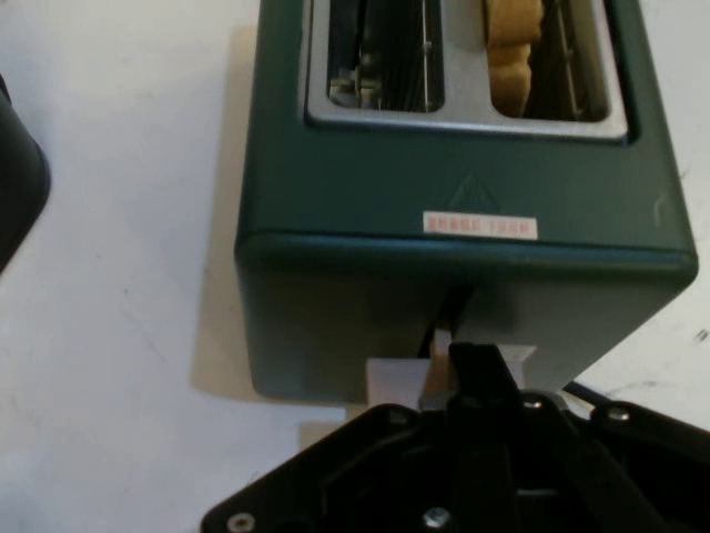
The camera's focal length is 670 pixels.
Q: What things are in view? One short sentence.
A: A dark green toaster with bread in one slot, a black gripper and part of a dark object sit on or over a white surface.
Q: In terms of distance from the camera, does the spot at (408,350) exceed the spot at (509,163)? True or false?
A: true
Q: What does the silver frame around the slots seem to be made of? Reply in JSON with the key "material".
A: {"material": "metal"}
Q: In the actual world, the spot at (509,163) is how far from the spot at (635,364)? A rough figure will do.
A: roughly 19 cm
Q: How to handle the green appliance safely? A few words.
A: Avoid touching the hot slots
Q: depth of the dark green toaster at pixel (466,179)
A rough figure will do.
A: roughly 18 cm
